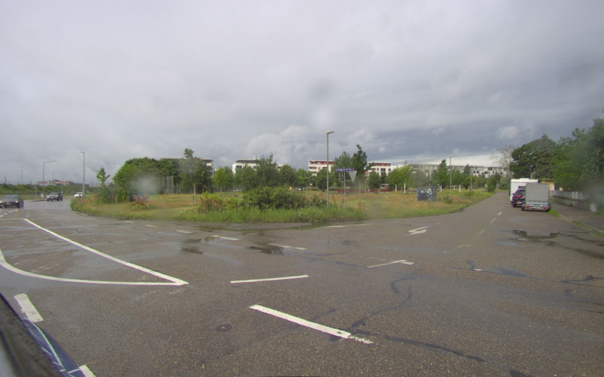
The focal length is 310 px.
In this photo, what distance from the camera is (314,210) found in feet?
60.8

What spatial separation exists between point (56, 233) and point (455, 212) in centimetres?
2507

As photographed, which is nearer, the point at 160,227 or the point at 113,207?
the point at 160,227

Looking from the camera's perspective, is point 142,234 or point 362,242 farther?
point 142,234

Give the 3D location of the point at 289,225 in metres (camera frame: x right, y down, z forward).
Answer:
(-0.41, 1.98, 16.65)

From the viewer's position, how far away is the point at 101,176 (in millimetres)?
52029

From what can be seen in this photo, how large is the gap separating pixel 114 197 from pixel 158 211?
1054 centimetres

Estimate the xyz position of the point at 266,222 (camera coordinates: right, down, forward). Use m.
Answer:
(-1.70, 1.90, 17.54)

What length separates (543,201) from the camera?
2241 cm

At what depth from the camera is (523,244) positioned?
9103 mm

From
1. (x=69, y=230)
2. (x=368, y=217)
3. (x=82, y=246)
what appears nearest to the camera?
(x=82, y=246)

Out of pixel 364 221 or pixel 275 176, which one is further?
pixel 275 176

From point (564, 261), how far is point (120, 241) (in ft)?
41.6

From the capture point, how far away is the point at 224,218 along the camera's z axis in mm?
18013

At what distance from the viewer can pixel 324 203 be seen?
2109 cm

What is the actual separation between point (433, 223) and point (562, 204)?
1022 inches

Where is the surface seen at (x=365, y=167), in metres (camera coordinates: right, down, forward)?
(8.29, -2.36, 38.11)

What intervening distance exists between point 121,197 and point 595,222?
3754 cm

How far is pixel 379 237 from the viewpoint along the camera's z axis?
11022mm

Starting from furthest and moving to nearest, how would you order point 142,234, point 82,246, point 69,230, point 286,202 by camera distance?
point 286,202 → point 69,230 → point 142,234 → point 82,246

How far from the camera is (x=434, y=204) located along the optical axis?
29.5 metres

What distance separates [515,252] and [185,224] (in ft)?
50.2

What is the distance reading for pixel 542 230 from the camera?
1240 centimetres
